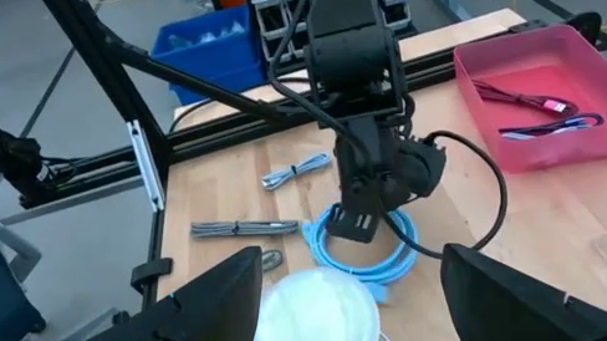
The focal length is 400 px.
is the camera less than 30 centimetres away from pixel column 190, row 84 no
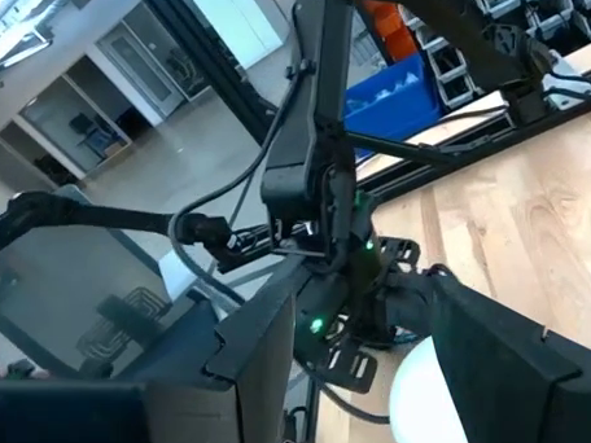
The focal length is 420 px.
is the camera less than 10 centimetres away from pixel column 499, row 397 yes
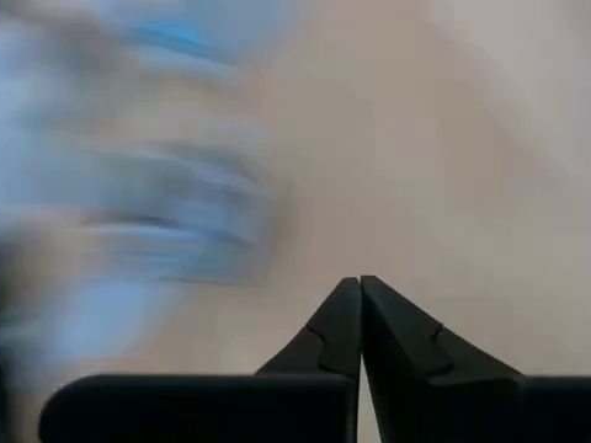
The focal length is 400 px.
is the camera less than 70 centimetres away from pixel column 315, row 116 yes
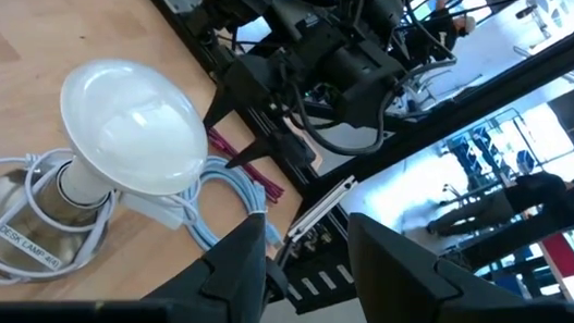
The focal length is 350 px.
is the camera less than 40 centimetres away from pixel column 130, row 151 yes
